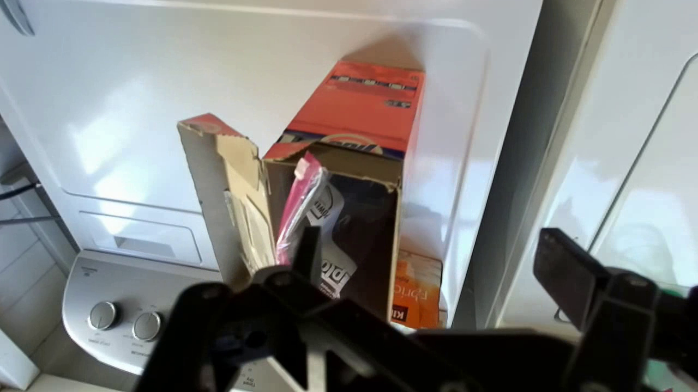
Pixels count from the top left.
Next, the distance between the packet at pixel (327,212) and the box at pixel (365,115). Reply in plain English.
It's about 9.3 centimeters.
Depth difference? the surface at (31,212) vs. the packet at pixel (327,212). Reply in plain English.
About 43.2 centimeters further away.
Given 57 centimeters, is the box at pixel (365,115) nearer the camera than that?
yep
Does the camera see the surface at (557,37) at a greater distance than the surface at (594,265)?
yep
